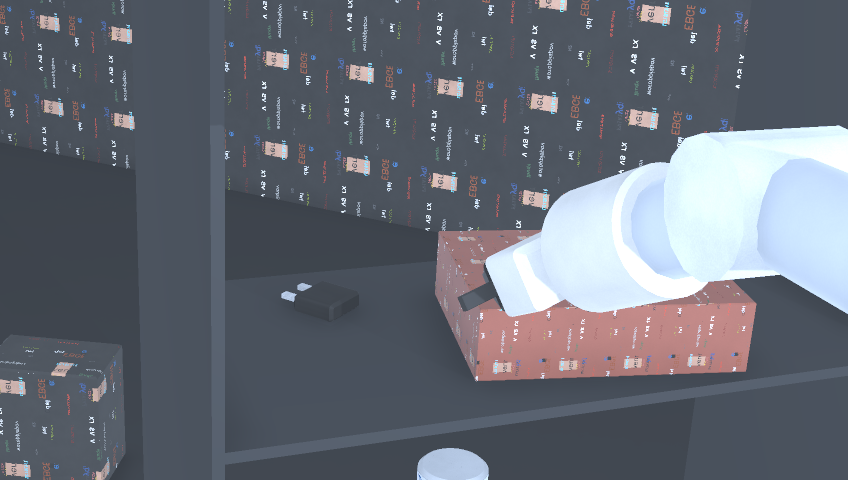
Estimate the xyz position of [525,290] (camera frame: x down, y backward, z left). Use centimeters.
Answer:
(2.6, -68.9, -5.3)

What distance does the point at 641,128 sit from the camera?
11.698 ft

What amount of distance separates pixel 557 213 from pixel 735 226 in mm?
147

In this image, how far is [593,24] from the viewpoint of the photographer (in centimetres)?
353.1

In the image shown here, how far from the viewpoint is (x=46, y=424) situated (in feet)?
8.072

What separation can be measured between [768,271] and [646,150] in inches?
120.41

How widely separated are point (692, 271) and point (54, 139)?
4093mm

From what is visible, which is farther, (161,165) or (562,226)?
(161,165)

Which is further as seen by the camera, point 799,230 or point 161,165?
point 161,165

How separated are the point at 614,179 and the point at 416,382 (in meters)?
0.349

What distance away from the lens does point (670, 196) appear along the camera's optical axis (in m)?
0.594

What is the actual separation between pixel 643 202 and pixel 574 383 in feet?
1.193

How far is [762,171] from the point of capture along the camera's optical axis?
54.7cm

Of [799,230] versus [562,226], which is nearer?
[799,230]

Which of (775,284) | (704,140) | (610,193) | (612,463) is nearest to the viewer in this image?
(704,140)

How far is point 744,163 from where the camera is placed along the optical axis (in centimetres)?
54.6

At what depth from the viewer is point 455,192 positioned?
386.0cm

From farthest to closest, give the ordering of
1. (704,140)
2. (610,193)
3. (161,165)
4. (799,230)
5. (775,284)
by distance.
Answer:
(775,284), (161,165), (610,193), (704,140), (799,230)

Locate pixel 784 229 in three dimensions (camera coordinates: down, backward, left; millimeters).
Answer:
(-4, -523, -144)

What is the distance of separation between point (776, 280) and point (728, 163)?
66.7cm

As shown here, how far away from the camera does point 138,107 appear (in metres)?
1.015

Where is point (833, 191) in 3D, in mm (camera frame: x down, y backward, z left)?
(-19, -511, -159)

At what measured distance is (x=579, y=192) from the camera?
0.677m
